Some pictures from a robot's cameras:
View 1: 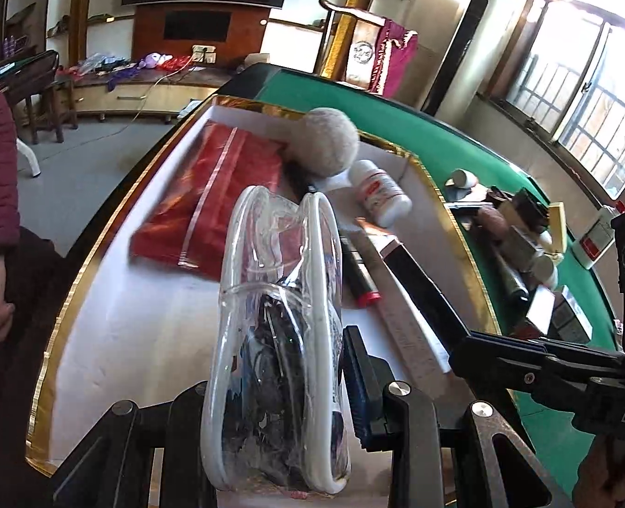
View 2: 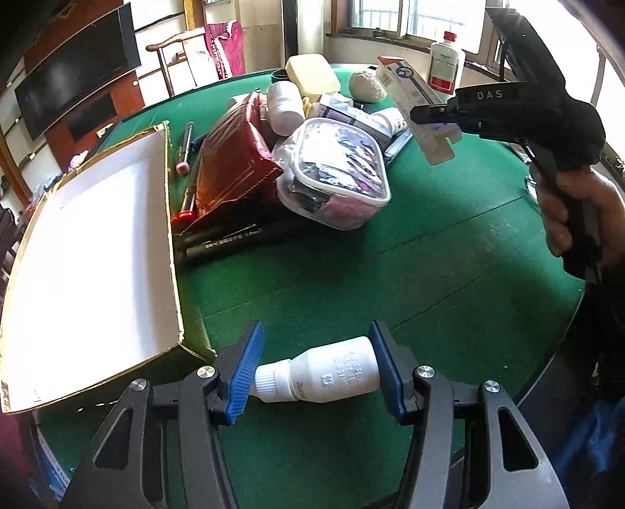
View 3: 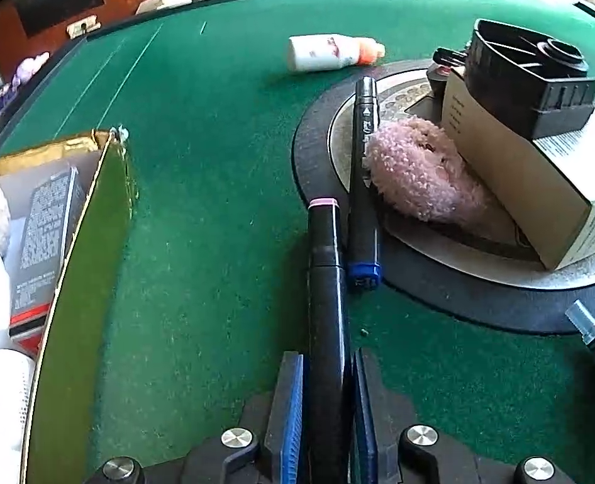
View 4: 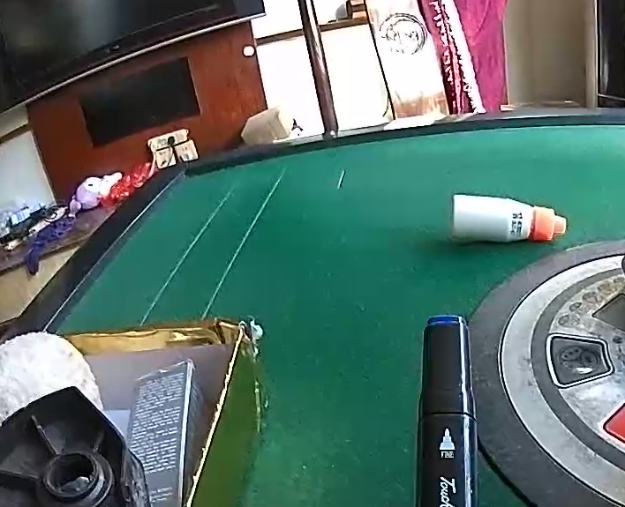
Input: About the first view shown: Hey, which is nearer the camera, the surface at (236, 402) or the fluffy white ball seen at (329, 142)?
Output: surface at (236, 402)
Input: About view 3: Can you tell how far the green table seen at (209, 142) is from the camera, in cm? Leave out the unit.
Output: 21.8
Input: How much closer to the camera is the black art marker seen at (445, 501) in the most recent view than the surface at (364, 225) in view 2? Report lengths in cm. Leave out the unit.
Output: 8.4
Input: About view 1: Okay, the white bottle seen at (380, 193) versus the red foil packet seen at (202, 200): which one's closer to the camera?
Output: red foil packet
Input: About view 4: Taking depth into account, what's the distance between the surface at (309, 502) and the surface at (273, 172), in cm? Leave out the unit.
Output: 39.7
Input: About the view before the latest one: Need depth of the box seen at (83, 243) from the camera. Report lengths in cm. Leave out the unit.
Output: 13.0
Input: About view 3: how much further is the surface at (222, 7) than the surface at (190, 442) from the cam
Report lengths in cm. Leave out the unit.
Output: 31.5
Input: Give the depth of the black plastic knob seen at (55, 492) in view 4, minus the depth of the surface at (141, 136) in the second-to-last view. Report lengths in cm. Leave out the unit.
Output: -10.5
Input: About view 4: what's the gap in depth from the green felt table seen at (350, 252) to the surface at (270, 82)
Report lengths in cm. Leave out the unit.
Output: 168.7
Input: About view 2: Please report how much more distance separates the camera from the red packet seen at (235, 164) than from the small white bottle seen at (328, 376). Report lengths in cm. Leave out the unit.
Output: 5.8
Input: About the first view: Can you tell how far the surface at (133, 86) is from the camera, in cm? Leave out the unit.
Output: 134.9
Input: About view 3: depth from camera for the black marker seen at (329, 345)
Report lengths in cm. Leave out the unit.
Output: 11.6
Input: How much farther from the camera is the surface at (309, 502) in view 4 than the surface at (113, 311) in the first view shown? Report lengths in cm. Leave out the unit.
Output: 5.8
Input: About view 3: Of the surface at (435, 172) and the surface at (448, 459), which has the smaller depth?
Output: surface at (448, 459)
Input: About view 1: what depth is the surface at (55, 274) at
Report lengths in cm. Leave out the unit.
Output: 13.1
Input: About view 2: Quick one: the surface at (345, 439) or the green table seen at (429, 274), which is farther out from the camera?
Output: green table seen at (429, 274)
